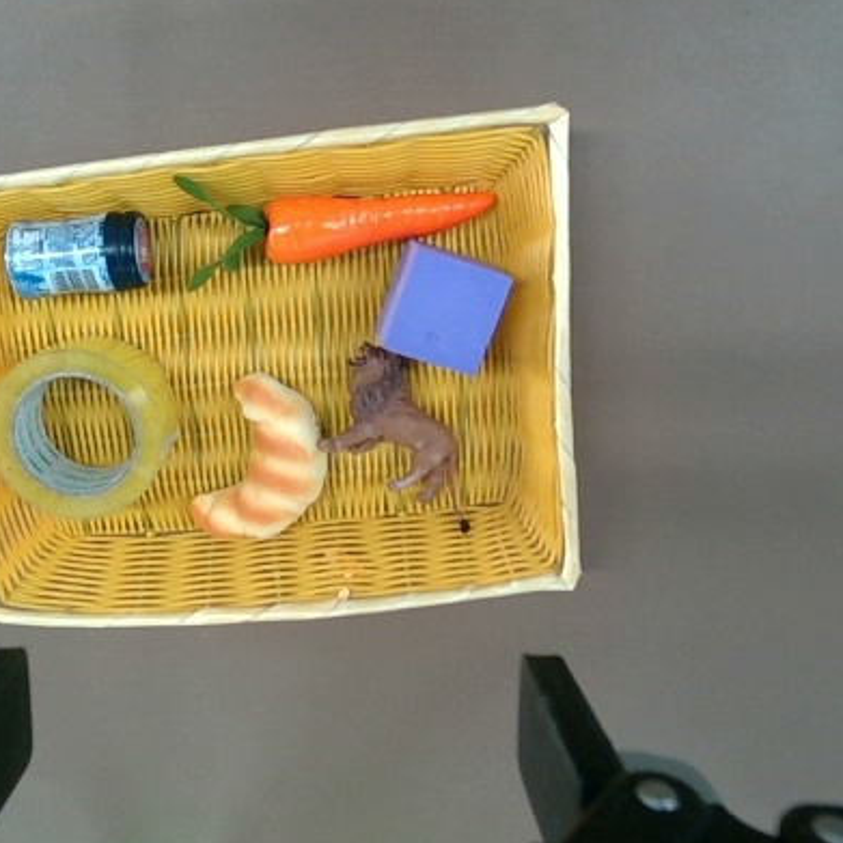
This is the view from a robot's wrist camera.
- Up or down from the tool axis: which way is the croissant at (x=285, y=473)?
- Down
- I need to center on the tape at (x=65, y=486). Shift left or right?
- Left
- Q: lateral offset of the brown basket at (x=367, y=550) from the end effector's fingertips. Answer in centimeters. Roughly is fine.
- Right by 3 cm
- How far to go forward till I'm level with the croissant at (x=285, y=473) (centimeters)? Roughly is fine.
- 37 cm
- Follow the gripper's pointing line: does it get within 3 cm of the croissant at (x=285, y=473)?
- No
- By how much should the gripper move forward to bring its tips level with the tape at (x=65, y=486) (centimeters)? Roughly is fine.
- 37 cm
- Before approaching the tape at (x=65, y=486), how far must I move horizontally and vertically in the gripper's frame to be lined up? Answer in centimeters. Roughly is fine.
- Left by 16 cm, then down by 6 cm
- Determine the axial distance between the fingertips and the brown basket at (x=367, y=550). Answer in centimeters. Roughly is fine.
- 39 cm
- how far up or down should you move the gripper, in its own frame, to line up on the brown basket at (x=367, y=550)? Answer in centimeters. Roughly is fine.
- Down by 11 cm
